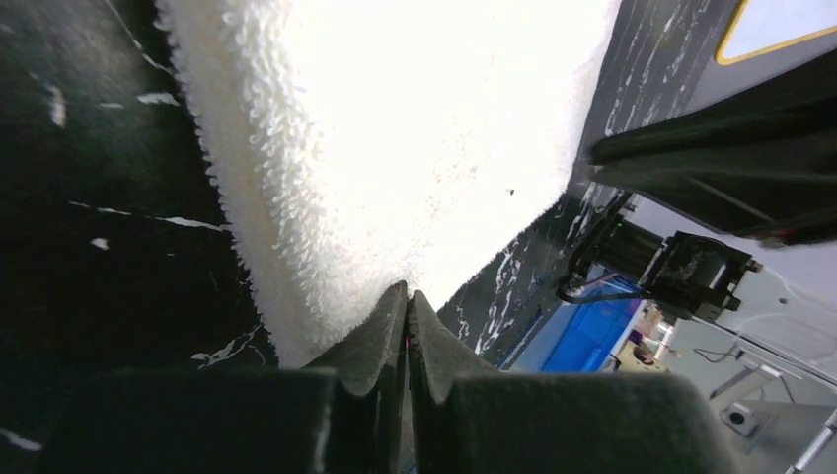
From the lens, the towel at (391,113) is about 105 mm away.
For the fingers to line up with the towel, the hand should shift 3 mm to the left.
